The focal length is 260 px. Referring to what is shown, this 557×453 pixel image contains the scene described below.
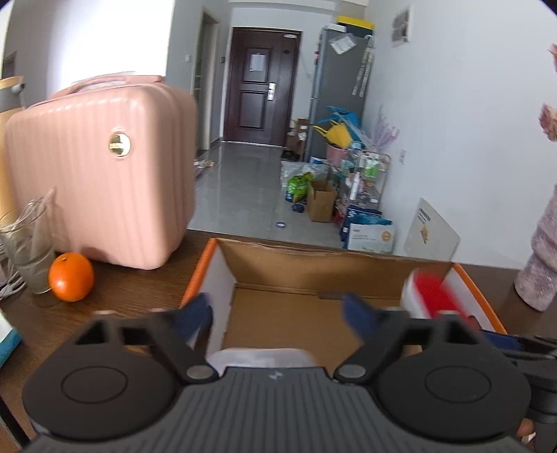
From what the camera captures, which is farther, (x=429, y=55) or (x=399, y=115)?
(x=399, y=115)

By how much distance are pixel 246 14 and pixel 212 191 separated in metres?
3.242

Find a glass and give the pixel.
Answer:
(27, 251)

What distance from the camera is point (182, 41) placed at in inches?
79.96

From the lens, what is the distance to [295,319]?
28.7 cm

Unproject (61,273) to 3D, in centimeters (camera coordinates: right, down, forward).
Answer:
(-25.3, 4.8, 22.4)

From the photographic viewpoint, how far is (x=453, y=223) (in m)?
0.954

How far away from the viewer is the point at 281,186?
9.179 feet

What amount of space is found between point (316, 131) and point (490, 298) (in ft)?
8.349

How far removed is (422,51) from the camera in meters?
1.149

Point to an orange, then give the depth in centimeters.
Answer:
(72, 277), 23.0 centimeters

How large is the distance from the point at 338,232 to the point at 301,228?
0.964 ft

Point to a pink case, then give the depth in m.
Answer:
[101,174], 0.234 m

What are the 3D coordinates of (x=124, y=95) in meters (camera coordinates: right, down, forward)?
(-0.149, -0.133, 0.196)

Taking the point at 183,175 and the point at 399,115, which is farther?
the point at 399,115

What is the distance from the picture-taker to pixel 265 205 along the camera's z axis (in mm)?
2367

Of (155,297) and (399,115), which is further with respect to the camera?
(399,115)

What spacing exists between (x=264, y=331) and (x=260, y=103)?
14.407 feet

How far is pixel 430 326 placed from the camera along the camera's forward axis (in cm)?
8.1

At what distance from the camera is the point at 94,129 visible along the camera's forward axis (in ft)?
0.678
